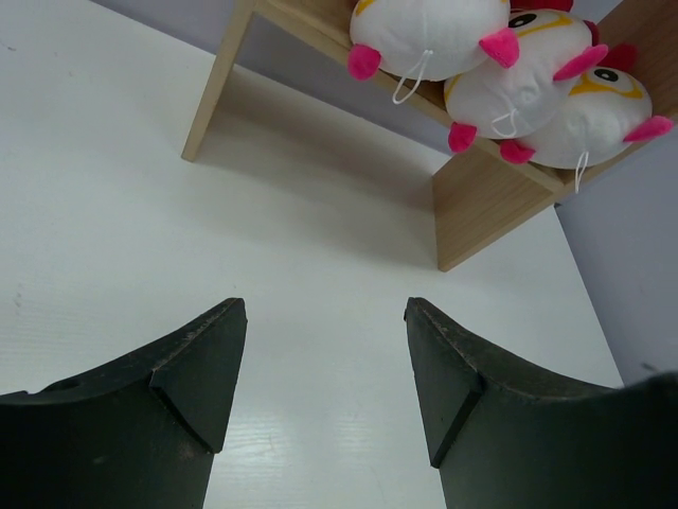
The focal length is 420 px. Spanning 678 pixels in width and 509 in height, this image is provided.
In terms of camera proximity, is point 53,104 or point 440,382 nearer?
point 440,382

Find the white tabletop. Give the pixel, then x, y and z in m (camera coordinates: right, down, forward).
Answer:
(213, 234), at (-0.140, -0.028, 0.450)

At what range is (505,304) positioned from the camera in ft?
2.180

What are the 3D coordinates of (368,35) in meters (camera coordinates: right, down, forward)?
(0.020, -0.172, 0.316)

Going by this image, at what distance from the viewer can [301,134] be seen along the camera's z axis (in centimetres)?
60.6

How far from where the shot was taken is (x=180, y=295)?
1.312ft

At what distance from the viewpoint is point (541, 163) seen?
42.6cm

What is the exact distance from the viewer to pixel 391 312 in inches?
20.91

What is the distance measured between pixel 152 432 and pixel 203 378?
2.8cm

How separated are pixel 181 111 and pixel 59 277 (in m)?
0.256

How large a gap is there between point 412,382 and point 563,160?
29.2 cm

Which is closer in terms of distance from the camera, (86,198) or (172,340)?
(172,340)

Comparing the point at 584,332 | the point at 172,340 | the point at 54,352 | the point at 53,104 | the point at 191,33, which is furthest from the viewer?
the point at 584,332

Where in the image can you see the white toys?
[430, 33]

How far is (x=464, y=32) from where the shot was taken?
0.295 meters

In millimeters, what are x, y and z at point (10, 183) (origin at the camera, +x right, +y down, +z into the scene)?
(-298, -69, 368)

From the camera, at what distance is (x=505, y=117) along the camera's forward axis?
1.124ft

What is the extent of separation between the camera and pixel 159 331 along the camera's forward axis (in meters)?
0.375

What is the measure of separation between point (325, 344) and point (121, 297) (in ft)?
0.686
